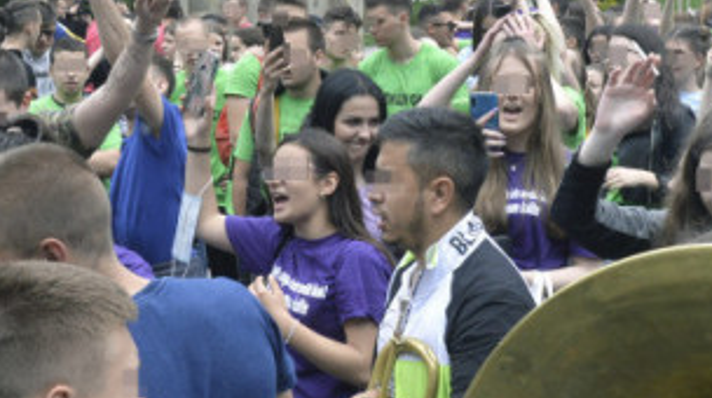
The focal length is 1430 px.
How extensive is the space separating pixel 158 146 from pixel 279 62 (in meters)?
1.35

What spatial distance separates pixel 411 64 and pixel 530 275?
4.01 m

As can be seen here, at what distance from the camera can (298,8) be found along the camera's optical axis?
8845mm

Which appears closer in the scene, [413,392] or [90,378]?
[90,378]

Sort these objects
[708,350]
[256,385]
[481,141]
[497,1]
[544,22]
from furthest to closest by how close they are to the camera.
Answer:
[497,1], [544,22], [481,141], [256,385], [708,350]

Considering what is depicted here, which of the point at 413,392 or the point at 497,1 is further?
the point at 497,1

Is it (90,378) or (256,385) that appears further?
(256,385)

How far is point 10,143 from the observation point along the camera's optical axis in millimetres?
4026

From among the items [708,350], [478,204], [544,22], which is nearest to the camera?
[708,350]

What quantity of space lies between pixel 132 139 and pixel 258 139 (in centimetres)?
148

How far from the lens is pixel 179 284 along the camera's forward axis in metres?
2.97

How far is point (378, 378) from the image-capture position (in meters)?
3.32

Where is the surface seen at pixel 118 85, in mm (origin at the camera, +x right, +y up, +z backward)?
(-762, 363, -4671)

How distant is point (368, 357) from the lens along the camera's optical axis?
13.3ft

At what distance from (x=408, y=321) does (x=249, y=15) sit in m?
14.5

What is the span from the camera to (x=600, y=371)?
6.87ft

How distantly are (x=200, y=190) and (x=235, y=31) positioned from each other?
756cm

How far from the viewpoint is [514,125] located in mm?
4822

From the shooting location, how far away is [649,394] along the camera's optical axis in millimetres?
2100

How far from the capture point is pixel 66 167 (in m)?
2.86

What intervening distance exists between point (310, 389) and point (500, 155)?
1.11m

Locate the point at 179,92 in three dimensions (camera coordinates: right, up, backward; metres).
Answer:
(-1.01, 0.61, -8.28)

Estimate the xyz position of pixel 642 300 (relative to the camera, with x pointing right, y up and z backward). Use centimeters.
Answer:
(40, -14, -197)
